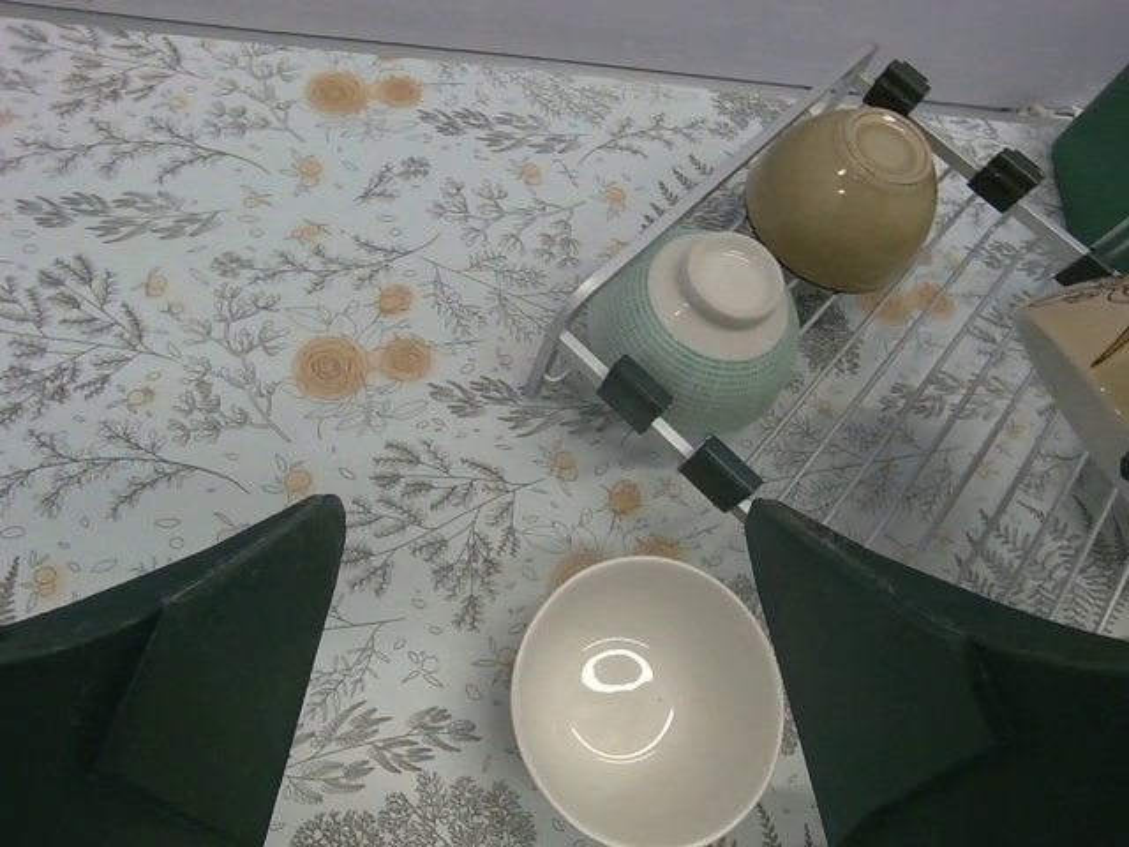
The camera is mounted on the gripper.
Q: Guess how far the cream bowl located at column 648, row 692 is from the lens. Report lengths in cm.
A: I'd say 34.0 centimetres.
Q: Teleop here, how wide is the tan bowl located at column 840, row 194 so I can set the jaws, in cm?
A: Probably around 10.1 centimetres.
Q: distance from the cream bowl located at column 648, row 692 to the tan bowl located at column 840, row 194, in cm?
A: Somewhere around 27.8 centimetres.
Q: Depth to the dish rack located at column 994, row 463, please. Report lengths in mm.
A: 429 millimetres, roughly.
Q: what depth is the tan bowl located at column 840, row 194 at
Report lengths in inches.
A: About 14.5 inches.
